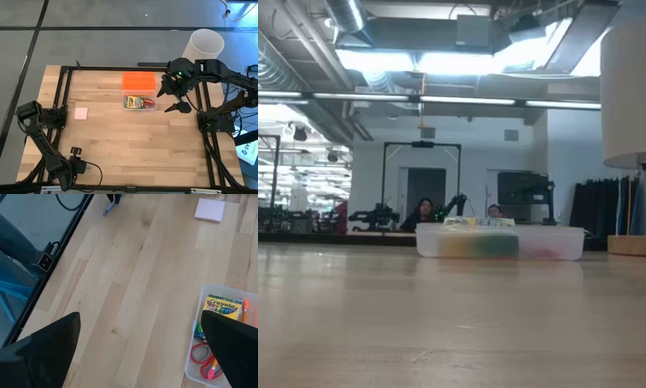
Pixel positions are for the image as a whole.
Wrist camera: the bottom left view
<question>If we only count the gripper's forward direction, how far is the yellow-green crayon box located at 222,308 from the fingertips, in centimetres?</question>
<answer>Approximately 24.6 centimetres.</answer>
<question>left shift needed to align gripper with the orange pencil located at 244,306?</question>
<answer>Nope.</answer>
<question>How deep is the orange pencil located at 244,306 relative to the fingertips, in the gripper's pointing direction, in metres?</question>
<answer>Approximately 0.273 metres.</answer>
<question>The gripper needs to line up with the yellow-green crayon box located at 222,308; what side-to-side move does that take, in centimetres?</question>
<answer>20.0 centimetres right.</answer>
